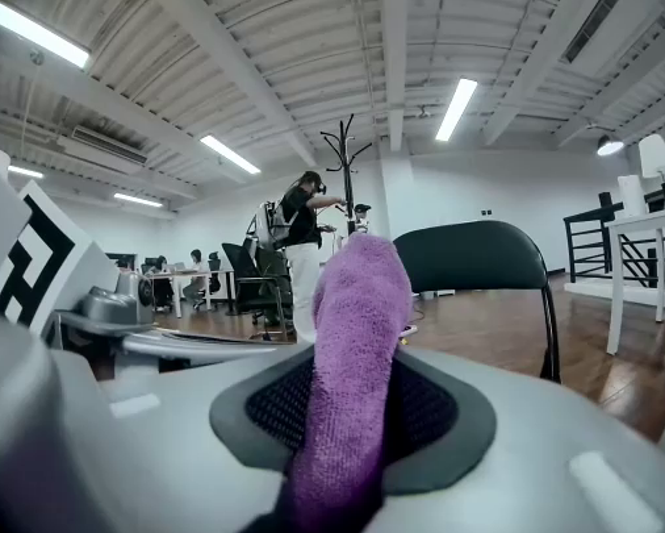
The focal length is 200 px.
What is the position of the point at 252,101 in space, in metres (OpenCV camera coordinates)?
(-0.974, -1.838, 1.784)

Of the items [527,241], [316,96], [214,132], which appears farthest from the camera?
[214,132]

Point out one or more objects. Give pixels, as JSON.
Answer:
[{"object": "cloth", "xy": [350, 346]}]

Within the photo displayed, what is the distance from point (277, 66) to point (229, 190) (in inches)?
114.89

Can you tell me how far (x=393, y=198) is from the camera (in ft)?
10.093

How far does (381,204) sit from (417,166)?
3.201ft

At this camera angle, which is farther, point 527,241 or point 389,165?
point 389,165

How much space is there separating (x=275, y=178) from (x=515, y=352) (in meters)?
4.201

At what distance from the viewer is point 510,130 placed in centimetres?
230.3

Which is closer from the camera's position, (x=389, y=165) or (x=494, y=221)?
(x=494, y=221)

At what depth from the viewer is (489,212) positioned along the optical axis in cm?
271.6

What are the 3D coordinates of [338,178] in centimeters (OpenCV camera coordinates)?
(8.3, -157.0, 333.1)

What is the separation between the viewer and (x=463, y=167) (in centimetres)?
278.9

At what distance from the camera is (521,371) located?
29.26 inches

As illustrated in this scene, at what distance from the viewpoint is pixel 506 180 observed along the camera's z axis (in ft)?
8.337

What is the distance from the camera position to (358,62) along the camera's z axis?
4.940ft

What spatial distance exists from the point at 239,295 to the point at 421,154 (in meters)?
3.531

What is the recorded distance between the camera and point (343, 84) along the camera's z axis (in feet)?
6.053
